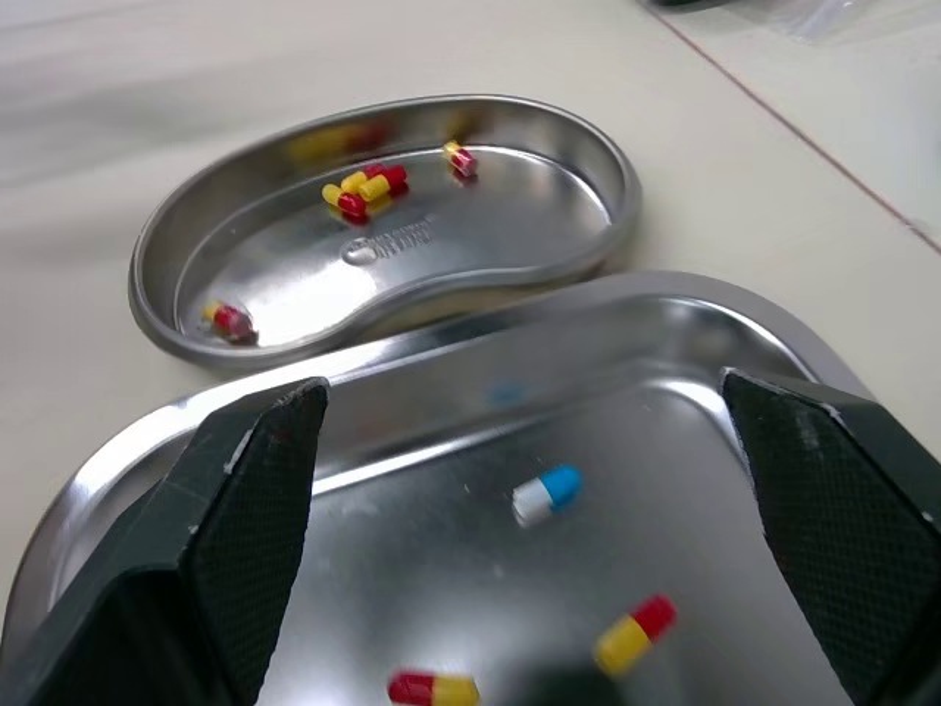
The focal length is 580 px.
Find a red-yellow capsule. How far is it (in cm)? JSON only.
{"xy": [628, 639], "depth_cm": 13.4}
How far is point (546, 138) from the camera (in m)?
0.241
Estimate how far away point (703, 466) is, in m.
0.163
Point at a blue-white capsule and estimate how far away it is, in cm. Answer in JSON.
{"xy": [547, 493], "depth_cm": 15.9}
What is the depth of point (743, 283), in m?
0.203
